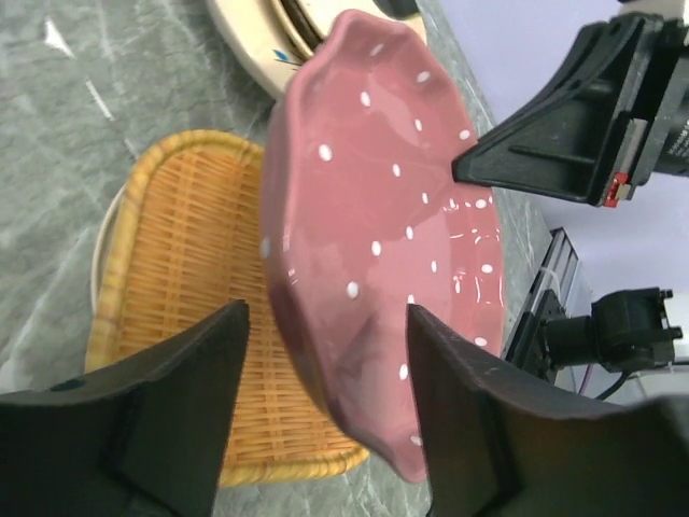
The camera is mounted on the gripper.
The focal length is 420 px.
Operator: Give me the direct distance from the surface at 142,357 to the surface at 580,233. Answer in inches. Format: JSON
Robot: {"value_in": 32.8}
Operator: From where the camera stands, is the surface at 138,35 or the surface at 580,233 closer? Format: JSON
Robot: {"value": "surface at 138,35"}
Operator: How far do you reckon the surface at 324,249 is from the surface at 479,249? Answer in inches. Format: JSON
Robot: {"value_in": 5.7}
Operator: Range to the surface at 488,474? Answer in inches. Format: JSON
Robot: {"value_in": 2.5}
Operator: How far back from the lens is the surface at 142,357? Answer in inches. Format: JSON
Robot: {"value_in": 3.6}
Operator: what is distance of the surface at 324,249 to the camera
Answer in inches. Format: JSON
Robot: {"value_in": 5.7}
